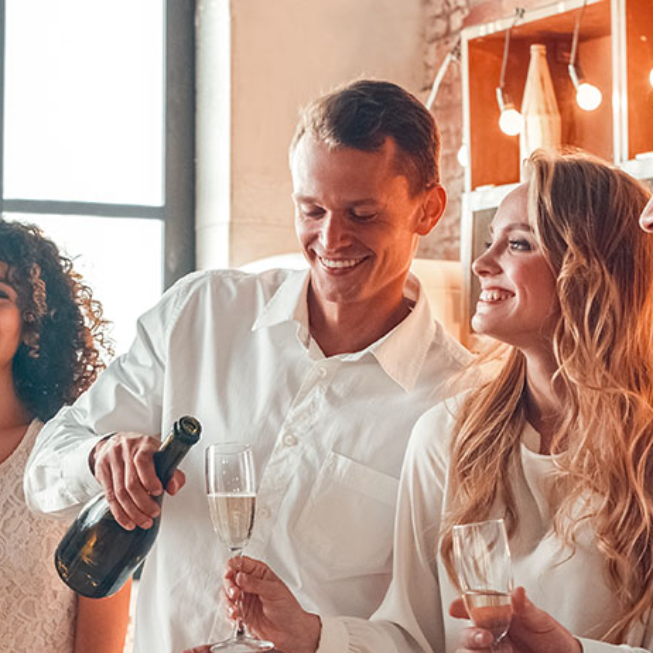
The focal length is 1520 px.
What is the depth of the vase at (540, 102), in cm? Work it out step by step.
Edges: (540, 44), (540, 151)
True size ≈ 32.0 cm
Size in the image = 151 − 44 = 107 px
Distance from the camera = focal length × true size / size in the image = 1520 × 32.0 / 107 = 454.6 cm
